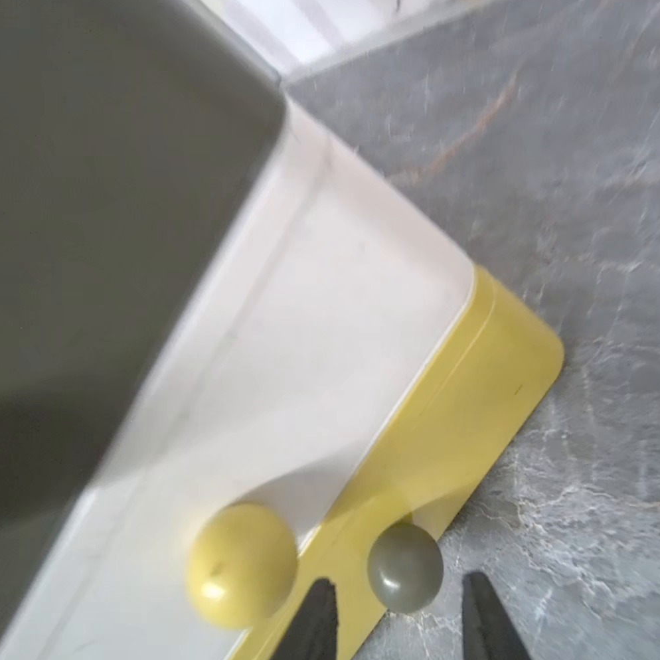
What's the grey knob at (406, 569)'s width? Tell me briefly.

Roughly 0.03 meters.

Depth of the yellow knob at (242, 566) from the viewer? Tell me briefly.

Looks like 0.11 meters.

